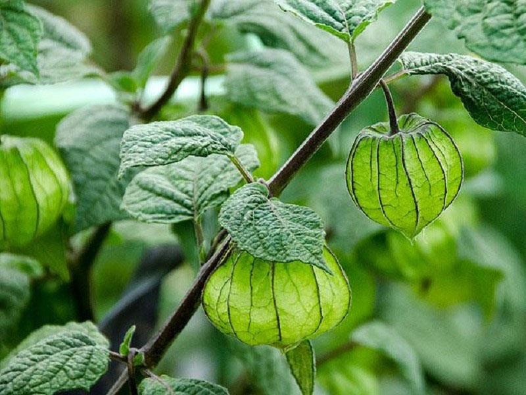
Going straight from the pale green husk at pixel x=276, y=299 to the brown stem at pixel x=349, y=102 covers 5 cm.
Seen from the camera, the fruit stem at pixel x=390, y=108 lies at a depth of 32 cm.
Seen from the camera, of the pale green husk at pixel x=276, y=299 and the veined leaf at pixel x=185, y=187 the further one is the veined leaf.
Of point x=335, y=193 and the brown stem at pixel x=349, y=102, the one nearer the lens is the brown stem at pixel x=349, y=102.
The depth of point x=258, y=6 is 43 cm.
